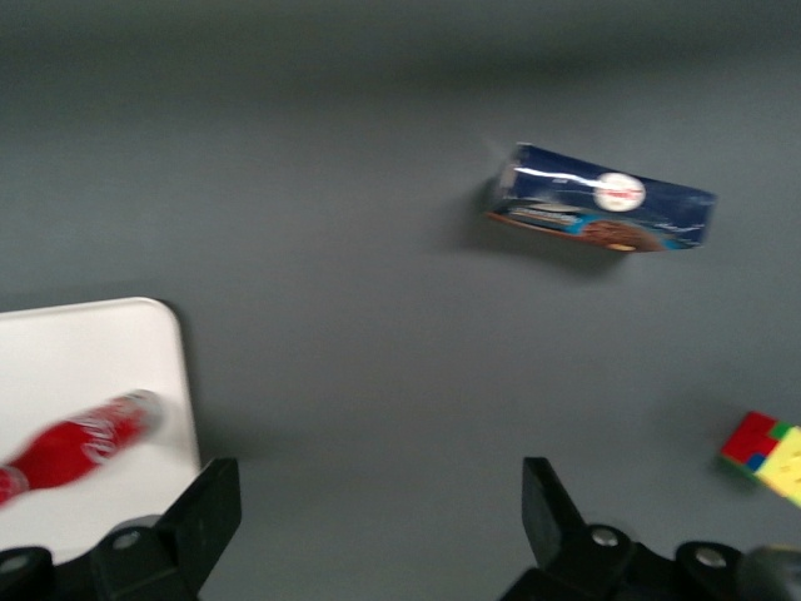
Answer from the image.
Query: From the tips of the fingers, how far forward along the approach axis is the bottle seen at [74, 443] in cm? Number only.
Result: 20.6
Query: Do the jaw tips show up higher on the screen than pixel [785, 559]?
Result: yes
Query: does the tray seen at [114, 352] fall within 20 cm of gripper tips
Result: no
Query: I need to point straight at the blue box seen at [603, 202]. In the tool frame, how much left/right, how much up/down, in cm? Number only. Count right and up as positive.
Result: (15.6, 10.0)
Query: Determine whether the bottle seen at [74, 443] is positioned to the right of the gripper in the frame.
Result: no
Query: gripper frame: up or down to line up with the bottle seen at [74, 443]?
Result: down
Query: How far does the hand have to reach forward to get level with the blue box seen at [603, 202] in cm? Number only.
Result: 22.0
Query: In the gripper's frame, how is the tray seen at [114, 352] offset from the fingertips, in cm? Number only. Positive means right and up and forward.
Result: (-28.8, -4.1, 32.5)
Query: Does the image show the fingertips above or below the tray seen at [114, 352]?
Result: below
